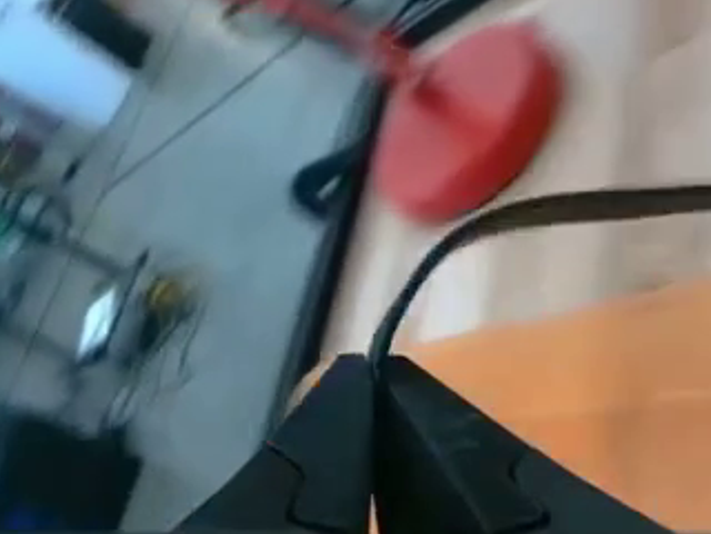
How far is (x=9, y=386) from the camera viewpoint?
329.2 cm

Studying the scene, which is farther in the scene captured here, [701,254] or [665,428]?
[701,254]

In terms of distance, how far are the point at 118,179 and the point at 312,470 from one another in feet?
15.560

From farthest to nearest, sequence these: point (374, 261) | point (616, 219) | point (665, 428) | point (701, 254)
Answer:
1. point (374, 261)
2. point (616, 219)
3. point (701, 254)
4. point (665, 428)

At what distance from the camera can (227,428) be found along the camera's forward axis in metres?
2.330

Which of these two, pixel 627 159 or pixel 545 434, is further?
pixel 627 159

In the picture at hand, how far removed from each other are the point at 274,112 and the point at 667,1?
10.175ft

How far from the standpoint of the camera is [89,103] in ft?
13.790

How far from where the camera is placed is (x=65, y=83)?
4137 millimetres

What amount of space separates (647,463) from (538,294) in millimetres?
113

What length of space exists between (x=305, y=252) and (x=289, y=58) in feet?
4.815

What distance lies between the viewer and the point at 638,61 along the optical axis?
41.1 centimetres

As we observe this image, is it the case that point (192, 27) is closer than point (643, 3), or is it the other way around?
point (643, 3)

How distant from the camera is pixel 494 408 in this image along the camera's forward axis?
36.8 cm

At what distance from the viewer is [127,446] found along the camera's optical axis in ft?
9.356

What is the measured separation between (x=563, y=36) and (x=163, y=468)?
2.375 m

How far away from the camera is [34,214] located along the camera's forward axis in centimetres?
349.0

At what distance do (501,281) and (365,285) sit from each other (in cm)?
12.8

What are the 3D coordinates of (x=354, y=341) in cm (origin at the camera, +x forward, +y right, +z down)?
(48.9, -0.2, 5.0)

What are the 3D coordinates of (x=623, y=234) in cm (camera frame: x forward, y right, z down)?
(36.0, 13.0, -1.6)

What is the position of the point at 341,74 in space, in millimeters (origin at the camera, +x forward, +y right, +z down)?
(3015, -66, -806)

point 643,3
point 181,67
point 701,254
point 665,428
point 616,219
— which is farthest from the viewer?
point 181,67

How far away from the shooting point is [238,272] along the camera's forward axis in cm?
283.8
